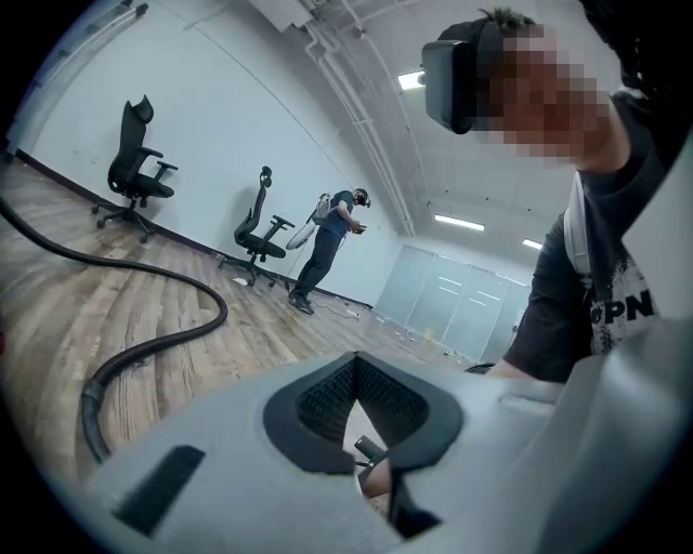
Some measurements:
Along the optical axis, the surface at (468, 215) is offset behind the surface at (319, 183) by 1.3 m.
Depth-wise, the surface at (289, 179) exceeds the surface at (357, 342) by 0.6 m.
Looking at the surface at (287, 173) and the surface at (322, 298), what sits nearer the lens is the surface at (287, 173).
